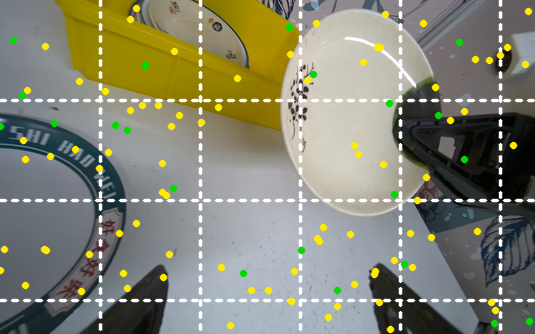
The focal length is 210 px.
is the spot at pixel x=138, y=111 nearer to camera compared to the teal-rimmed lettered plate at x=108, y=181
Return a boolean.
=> False
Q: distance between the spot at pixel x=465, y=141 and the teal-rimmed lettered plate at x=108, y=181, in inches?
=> 13.1
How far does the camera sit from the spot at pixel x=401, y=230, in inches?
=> 20.0
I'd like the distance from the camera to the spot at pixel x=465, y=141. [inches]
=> 7.1
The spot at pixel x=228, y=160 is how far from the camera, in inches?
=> 12.4
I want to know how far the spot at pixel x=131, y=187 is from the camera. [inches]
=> 9.0
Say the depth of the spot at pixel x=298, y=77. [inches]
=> 6.0
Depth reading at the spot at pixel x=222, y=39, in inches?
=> 14.9
